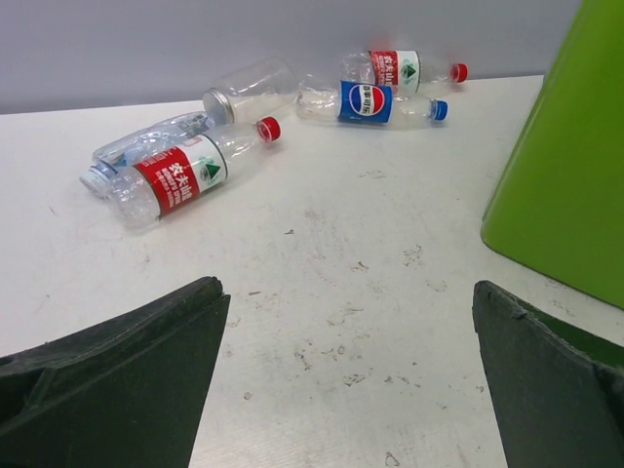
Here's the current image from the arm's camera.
the red-label bottle at pixel (180, 170) camera depth (centimetres)	47
the red-label bottle at pixel (180, 170) offset from gripper (L/R) (centimetres)	20 to the left
